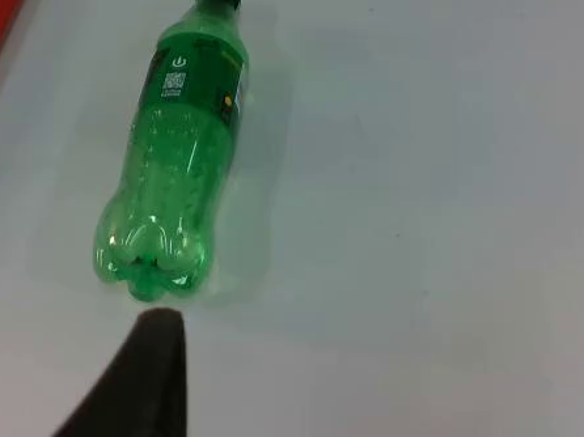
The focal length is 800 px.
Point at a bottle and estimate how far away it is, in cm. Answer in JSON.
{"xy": [152, 244], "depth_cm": 40.9}
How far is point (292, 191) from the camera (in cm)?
48.3
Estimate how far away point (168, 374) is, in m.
0.092
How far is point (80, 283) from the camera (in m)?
0.445
